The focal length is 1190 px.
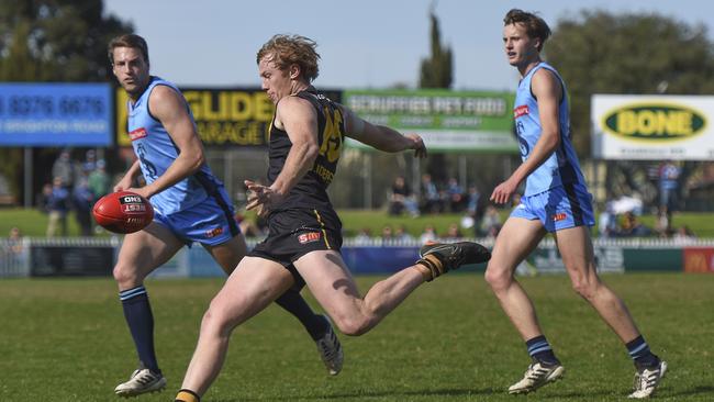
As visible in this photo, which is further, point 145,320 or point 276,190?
point 145,320

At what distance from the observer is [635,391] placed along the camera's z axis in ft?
23.8

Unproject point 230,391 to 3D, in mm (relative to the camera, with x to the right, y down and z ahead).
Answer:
(-856, 1286, 8016)

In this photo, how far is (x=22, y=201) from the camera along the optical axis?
171ft

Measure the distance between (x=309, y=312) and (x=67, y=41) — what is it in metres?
62.0

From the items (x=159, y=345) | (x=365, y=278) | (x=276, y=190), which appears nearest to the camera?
(x=276, y=190)

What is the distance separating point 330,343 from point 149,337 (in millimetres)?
1170

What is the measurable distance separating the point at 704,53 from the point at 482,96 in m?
33.2

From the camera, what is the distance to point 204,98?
106 feet

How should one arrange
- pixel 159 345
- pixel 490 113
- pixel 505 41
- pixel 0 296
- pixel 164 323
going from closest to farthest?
pixel 505 41, pixel 159 345, pixel 164 323, pixel 0 296, pixel 490 113

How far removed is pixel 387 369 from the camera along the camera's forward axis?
9.16m

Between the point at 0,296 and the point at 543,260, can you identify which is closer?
the point at 0,296

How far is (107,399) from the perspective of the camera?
7.71 metres

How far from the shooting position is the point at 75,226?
36156mm

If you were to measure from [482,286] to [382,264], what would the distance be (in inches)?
216

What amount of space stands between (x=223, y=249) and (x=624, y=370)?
313 centimetres

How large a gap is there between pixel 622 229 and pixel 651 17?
3722 centimetres

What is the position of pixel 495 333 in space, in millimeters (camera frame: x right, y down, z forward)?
(1408, 1341, 12031)

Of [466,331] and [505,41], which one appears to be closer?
[505,41]

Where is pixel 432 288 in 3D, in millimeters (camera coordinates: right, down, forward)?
(1311, 1521, 20688)

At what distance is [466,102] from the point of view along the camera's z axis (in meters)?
36.5

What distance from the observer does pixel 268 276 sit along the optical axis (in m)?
6.17

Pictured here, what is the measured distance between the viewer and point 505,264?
742 cm
